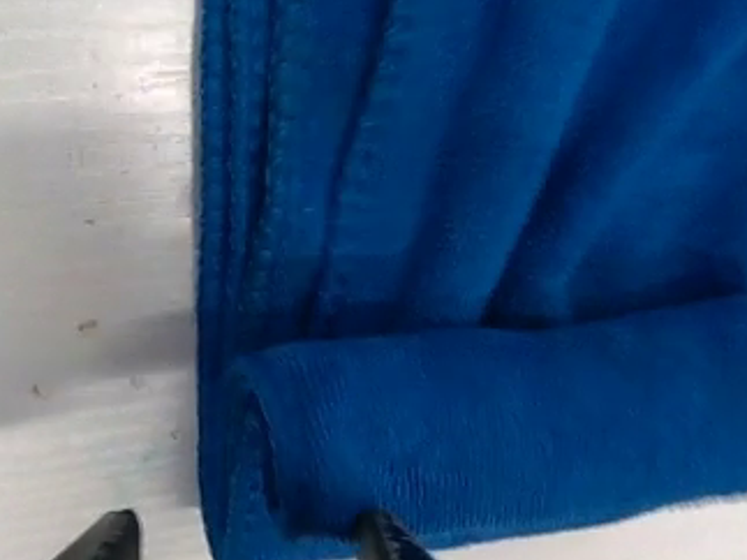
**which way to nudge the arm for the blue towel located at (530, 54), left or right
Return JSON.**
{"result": "right"}

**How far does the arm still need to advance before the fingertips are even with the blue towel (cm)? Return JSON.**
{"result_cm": 6.1}

